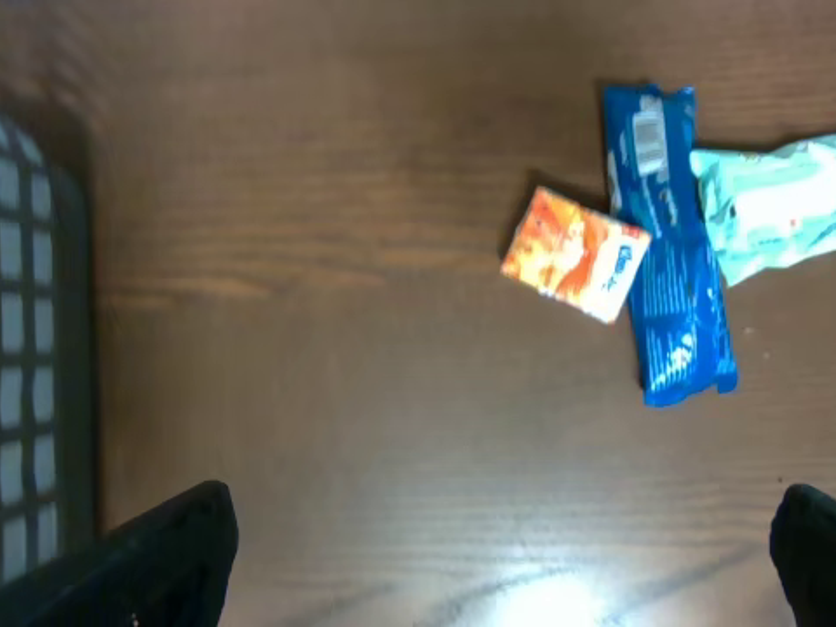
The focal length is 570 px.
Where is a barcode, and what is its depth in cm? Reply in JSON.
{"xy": [648, 138], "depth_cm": 31.6}
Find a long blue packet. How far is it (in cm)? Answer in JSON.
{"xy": [676, 302], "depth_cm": 31.0}
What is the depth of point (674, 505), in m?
0.34
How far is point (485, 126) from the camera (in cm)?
35.1
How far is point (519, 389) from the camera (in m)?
0.34
